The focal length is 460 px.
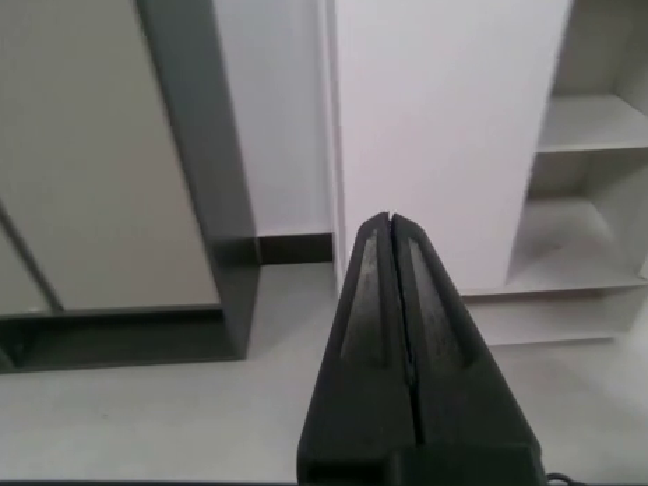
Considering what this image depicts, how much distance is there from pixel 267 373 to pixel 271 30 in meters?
0.615

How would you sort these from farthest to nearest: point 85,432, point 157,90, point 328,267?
point 328,267 → point 85,432 → point 157,90

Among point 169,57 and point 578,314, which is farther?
point 578,314

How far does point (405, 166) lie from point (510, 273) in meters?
0.316

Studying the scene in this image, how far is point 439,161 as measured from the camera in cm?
61.4

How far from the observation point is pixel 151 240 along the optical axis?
68.5 centimetres

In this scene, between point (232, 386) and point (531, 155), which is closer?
point (531, 155)

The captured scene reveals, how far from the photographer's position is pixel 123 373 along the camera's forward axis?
0.871 meters

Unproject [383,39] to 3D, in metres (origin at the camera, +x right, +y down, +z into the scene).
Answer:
(0.068, -0.234, 0.521)

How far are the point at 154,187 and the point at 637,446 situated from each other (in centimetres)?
84.8

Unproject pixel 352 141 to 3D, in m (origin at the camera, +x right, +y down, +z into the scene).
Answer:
(0.038, -0.133, 0.596)

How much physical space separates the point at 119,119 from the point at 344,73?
281 mm

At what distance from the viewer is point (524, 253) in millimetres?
816

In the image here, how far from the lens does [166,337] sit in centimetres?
87.7

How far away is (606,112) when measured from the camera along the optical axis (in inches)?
29.16

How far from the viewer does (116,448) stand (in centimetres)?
76.2

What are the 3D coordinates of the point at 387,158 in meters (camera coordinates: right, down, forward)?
(0.086, -0.114, 0.612)

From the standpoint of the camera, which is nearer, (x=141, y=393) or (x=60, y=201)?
(x=60, y=201)

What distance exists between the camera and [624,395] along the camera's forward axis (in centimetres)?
76.4

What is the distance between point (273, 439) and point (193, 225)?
376 millimetres

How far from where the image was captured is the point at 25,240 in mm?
685

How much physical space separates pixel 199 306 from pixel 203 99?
33.1 cm

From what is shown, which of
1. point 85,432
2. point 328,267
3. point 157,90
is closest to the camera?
point 157,90
